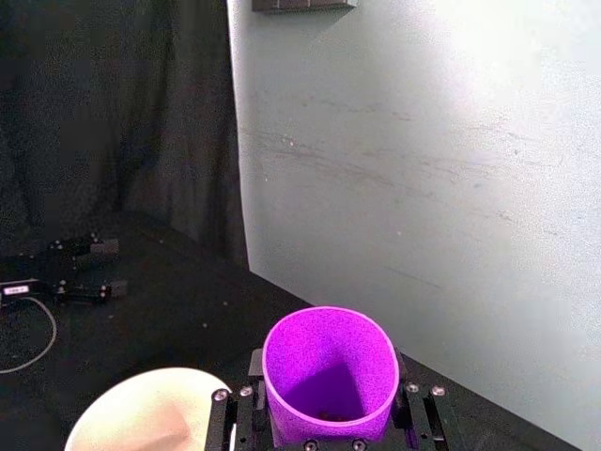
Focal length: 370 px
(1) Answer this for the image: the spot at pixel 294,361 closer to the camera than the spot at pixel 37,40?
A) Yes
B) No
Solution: A) Yes
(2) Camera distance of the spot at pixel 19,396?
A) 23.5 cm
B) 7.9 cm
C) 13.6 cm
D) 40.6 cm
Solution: D) 40.6 cm
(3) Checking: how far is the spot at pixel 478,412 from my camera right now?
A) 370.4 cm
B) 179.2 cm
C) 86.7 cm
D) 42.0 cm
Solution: D) 42.0 cm
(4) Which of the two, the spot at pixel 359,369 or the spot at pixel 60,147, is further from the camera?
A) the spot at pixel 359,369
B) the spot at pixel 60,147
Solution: B) the spot at pixel 60,147
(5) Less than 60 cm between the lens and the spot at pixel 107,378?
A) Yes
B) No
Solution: A) Yes
